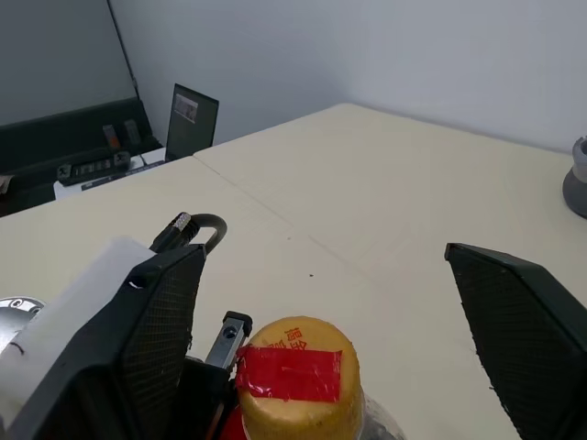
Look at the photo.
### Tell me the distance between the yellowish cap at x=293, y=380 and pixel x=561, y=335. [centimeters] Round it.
Estimated: 6 cm.

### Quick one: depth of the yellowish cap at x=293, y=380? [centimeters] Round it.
9 cm, roughly.

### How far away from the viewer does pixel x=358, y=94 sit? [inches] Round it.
Roughly 32 in.

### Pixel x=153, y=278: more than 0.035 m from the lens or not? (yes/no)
yes

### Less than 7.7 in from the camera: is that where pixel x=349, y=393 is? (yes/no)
yes

